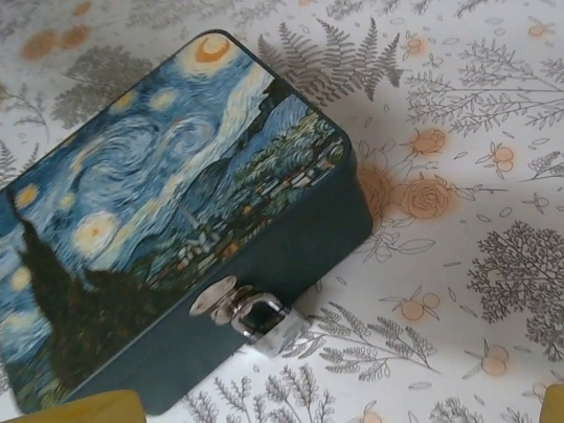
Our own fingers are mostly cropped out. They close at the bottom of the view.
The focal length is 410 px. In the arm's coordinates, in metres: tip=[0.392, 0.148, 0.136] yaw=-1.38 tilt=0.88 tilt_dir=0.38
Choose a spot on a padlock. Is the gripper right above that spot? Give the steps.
Padlock: pixel (268, 320)
Where the gripper would land: (395, 421)
Offset right in the image ~ -0.055 m
Offset up in the image ~ 0.045 m
Image right, in the arm's axes = (cos(yaw), sin(yaw)) = (cos(-1.38), sin(-1.38)) = (0.190, -0.982)
Image up, in the arm's axes = (-sin(yaw), cos(yaw)) = (0.982, 0.190)
Move = offset right * image right + offset up * image up = -0.055 * (0.190, -0.982) + 0.045 * (0.982, 0.190) = (0.034, 0.063) m
Target = tip + move = (0.392, 0.148) + (0.034, 0.063) = (0.426, 0.211) m
Distance to move = sqrt(0.034**2 + 0.063**2) = 0.072 m
Lined up (within 0.02 m)? 0.072 >= 0.02, so no
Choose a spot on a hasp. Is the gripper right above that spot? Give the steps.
Hasp: pixel (215, 298)
Where the gripper would land: (395, 421)
Offset right in the image ~ -0.066 m
Offset up in the image ~ 0.047 m
Image right, in the arm's axes = (cos(yaw), sin(yaw)) = (cos(-1.38), sin(-1.38)) = (0.190, -0.982)
Image up, in the arm's axes = (-sin(yaw), cos(yaw)) = (0.982, 0.190)
Move = offset right * image right + offset up * image up = -0.066 * (0.190, -0.982) + 0.047 * (0.982, 0.190) = (0.034, 0.074) m
Target = tip + move = (0.392, 0.148) + (0.034, 0.074) = (0.426, 0.222) m
Distance to move = sqrt(0.034**2 + 0.074**2) = 0.081 m
Lined up (within 0.02 m)? 0.081 >= 0.02, so no
